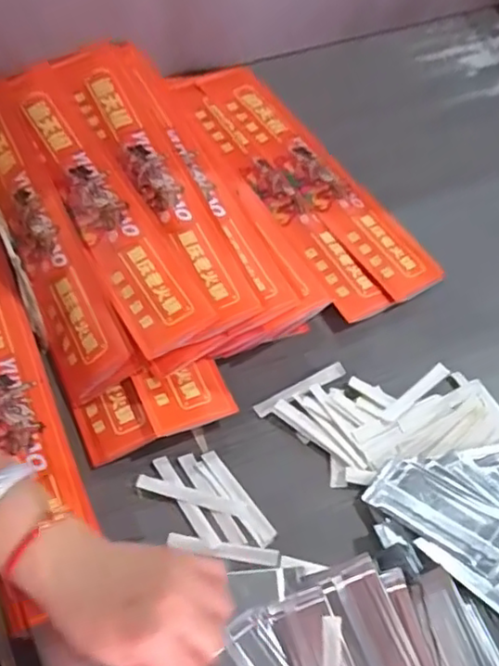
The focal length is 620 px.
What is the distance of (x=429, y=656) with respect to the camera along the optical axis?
41.1cm

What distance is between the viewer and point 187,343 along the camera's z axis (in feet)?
1.770

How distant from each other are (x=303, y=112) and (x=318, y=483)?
0.440m

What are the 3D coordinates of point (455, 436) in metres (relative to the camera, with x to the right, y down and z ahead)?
(0.179, 0.092, 0.535)

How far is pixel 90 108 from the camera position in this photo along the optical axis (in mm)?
667

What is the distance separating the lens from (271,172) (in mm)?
694

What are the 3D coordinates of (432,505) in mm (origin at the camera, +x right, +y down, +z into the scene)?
(149, 141, 490)

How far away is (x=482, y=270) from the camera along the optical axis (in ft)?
2.282

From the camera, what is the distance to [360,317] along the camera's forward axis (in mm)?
611

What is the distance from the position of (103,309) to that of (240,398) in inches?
5.56

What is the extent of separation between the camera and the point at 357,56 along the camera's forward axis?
797 millimetres

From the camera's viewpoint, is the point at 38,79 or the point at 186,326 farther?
the point at 38,79

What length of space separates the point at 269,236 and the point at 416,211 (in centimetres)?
20.7

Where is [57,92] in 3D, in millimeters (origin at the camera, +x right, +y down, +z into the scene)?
(-187, -224, 676)

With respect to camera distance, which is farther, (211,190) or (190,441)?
(211,190)

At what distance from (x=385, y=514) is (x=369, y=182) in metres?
0.394

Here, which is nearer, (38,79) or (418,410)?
(418,410)

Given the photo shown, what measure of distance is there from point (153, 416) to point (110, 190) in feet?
0.715

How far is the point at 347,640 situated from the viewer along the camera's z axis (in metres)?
0.427

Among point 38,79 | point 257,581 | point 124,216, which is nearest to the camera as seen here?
point 257,581

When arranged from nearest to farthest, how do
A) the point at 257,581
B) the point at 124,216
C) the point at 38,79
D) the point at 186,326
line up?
1. the point at 257,581
2. the point at 186,326
3. the point at 124,216
4. the point at 38,79

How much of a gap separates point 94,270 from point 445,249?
374 millimetres

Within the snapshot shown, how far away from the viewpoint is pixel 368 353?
59.6cm
